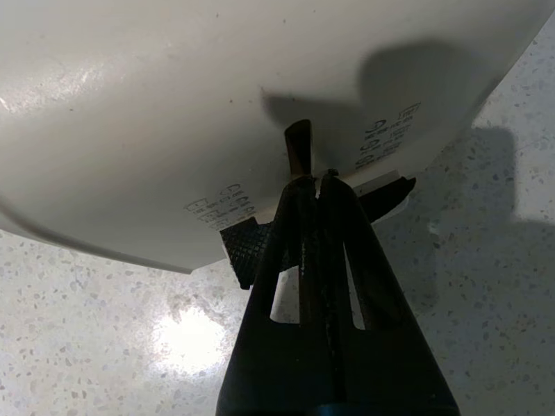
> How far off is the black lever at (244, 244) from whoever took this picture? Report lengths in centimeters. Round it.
That's 13 centimeters.
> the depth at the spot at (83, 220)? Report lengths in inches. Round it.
I'd estimate 4 inches.
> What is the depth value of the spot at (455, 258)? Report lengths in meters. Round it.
About 0.21 meters.
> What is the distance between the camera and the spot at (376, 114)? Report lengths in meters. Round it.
0.10 meters or so.
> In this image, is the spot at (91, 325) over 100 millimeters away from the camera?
Yep.
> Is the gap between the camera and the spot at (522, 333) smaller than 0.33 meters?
Yep.
